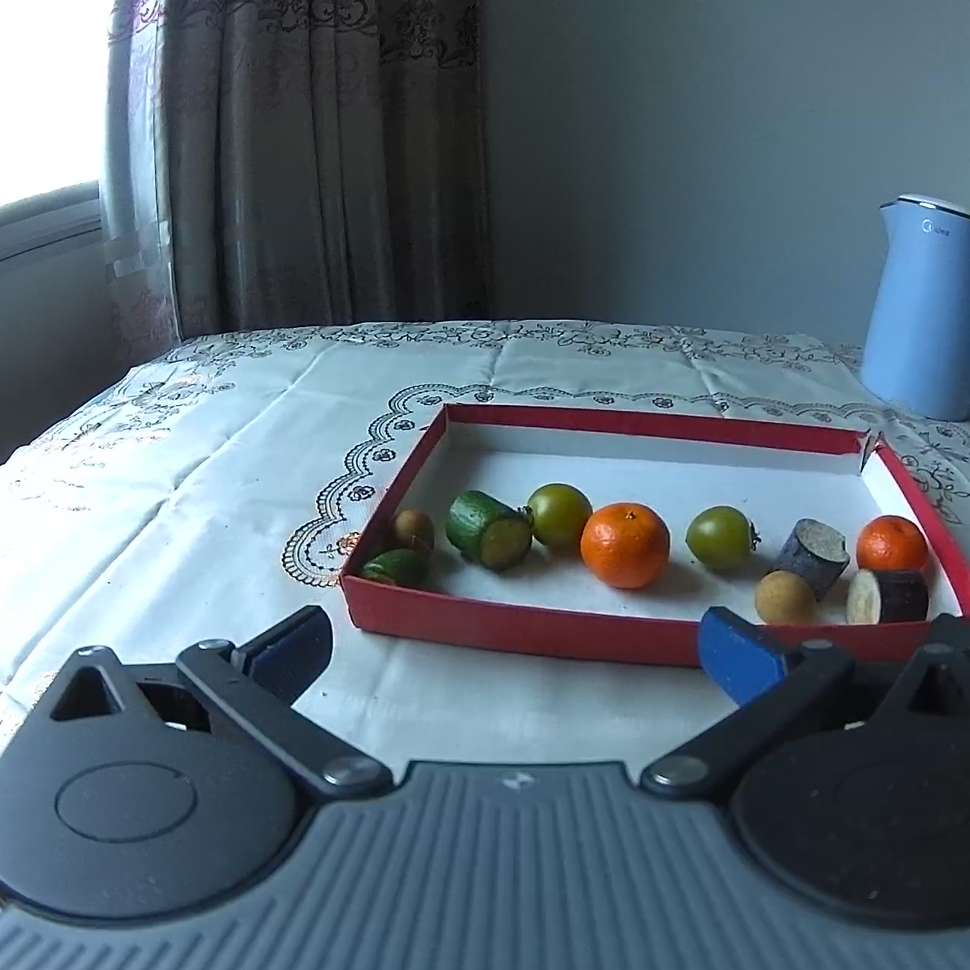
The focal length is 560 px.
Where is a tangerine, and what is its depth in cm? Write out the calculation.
Location: (626, 538)
Edges: (580, 545), (669, 545)
Span in pixels = 669 − 580 = 89 px
Real span ≈ 4.3 cm
Distance = focal length × real span / span in pixels = 560 × 4.3 / 89 = 27.1 cm
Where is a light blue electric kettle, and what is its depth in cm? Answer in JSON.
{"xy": [926, 356], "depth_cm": 45.8}
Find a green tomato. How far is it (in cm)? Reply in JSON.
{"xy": [721, 535], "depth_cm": 27.1}
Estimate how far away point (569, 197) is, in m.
1.199
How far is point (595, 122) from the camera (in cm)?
108.9
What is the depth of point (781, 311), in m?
1.112
